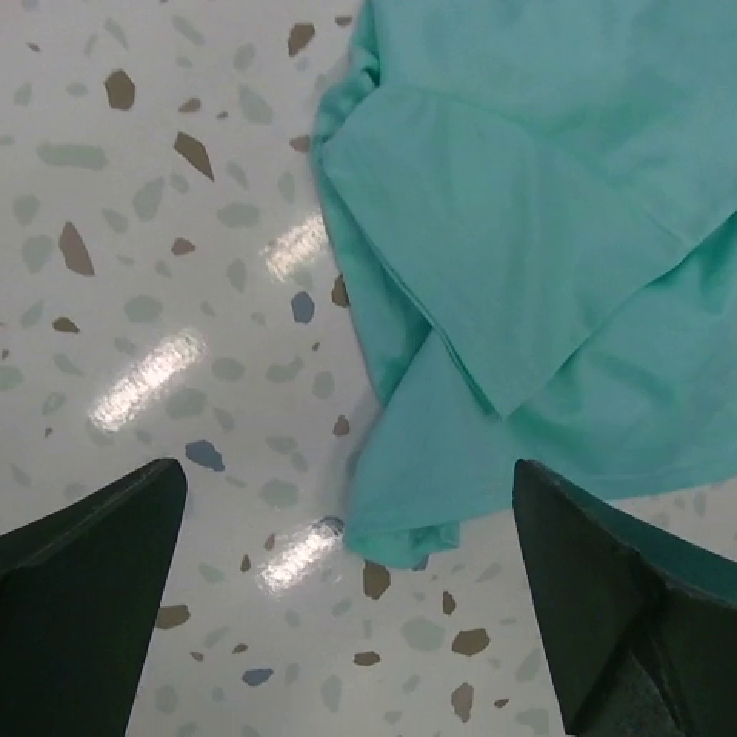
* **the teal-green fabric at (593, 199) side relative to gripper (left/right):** right
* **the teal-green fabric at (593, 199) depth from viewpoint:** 309 millimeters
